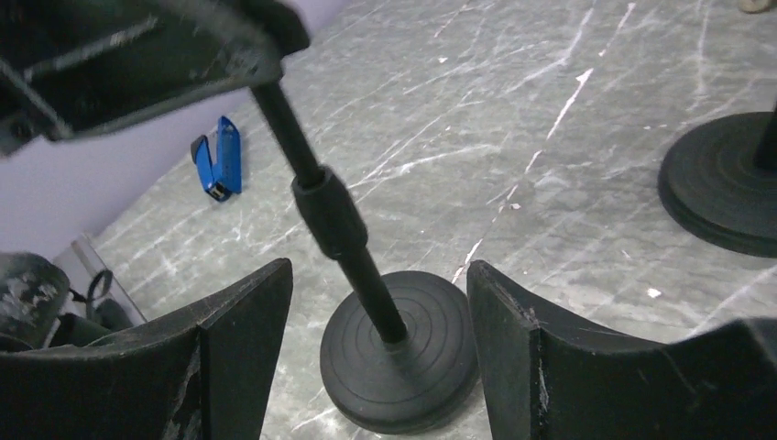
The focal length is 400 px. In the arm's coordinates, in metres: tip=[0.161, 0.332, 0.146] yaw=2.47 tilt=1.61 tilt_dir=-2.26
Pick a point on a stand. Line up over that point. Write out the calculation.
Stand: pixel (718, 169)
Spot straight below the gripper: (470, 381)
Gap right in the image ≈ 0.176 m
Gap up in the image ≈ 0.104 m
Image right, in the arm's axes = (cos(yaw), sin(yaw)) = (cos(2.47), sin(2.47)) = (-0.783, 0.622)
Image up, in the arm's axes = (-sin(yaw), cos(yaw)) = (-0.622, -0.783)
Move = gap right × image right + gap up × image up = 0.176 × (-0.783, 0.622) + 0.104 × (-0.622, -0.783) = (-0.202, 0.028) m
Goal = tip + move = (0.161, 0.332) + (-0.202, 0.028) = (-0.041, 0.360) m
Distance to move = √((-0.202)² + 0.028²) = 0.204 m
Already lined up (within 0.02 m)? 0.204 ≥ 0.02, so no
